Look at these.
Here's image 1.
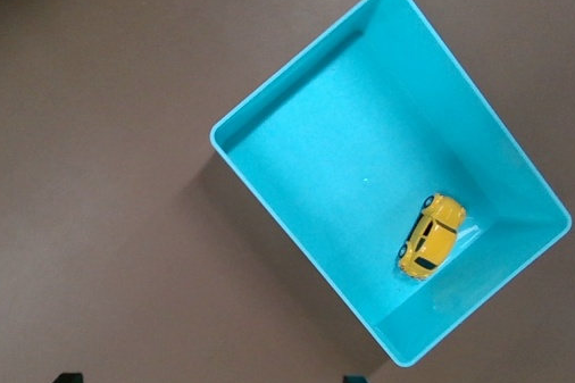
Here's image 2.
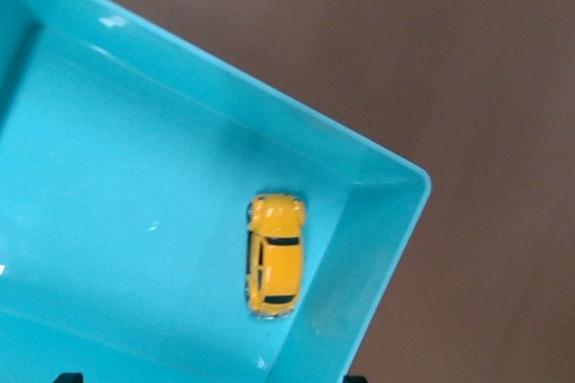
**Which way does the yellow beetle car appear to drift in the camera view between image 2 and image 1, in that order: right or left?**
right

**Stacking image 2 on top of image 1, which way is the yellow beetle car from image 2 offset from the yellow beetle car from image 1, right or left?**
left

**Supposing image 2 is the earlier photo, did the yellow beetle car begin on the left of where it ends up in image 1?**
yes

